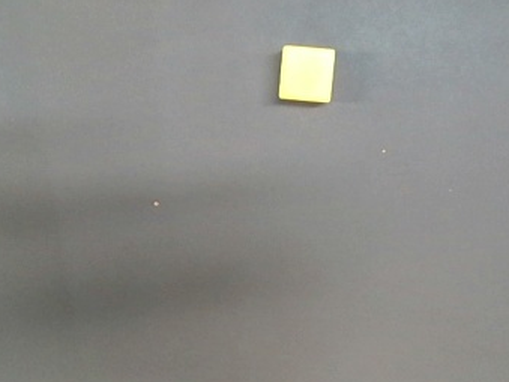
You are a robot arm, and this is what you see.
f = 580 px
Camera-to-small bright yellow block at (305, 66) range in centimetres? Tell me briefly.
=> Looks like 54.3 cm.
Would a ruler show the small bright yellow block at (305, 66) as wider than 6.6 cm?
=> No
